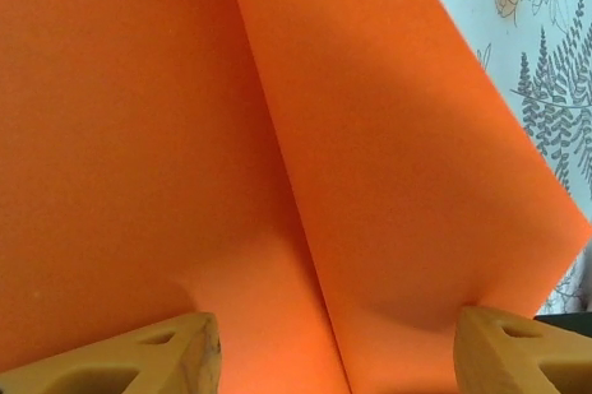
What lateral offset do the fingertips have to make up to be aligned with the folded paper at pixel <306, 96>? Tell me briefly.
0.2 inches left, approximately.
How far must the jaws travel forward to reach the level of the folded paper at pixel <306, 96>? Tell me briefly.
I'd say 0.3 inches.
